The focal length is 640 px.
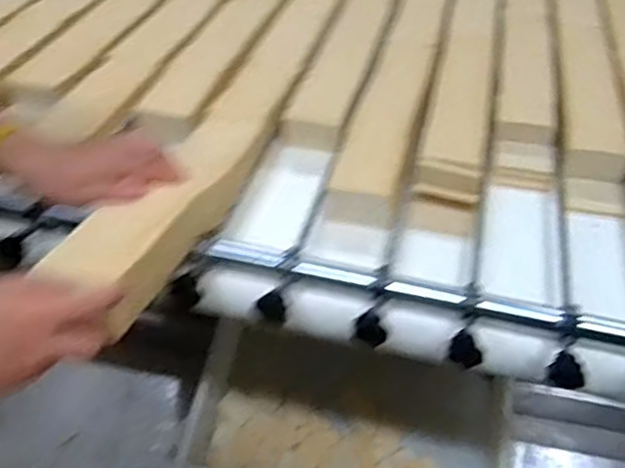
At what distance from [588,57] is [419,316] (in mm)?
529

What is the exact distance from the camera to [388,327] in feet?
2.155

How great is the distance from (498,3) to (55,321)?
86.4 cm

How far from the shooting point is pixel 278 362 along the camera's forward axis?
1553 millimetres

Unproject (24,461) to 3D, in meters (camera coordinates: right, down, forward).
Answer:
(-0.601, 0.470, 1.516)

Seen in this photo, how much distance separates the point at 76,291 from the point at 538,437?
1.317m

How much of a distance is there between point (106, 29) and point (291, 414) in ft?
3.100

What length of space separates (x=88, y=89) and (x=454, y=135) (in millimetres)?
518

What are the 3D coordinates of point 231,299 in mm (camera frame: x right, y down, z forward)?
(-80, 64, 678)

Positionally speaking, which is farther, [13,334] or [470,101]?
[470,101]

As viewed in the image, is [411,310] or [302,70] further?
[302,70]

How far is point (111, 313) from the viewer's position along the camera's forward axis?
21.78 inches

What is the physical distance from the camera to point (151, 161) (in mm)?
677

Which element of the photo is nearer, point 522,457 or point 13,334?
point 13,334

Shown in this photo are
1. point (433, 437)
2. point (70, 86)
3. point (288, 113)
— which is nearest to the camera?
point (288, 113)

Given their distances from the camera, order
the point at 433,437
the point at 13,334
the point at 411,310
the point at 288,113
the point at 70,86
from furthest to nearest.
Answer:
the point at 433,437 → the point at 70,86 → the point at 288,113 → the point at 411,310 → the point at 13,334

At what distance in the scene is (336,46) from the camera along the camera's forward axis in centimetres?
91.5

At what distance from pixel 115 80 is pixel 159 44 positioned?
0.320 feet

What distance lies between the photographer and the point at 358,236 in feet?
2.346

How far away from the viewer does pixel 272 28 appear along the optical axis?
988mm

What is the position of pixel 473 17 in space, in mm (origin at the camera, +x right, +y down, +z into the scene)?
(263, -354, 990)

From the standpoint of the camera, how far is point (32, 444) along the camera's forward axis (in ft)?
5.027

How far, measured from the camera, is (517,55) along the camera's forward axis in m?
0.908
